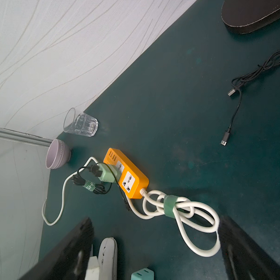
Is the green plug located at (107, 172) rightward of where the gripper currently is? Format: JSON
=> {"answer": false}
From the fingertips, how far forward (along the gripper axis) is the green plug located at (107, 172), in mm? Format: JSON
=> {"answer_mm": 218}
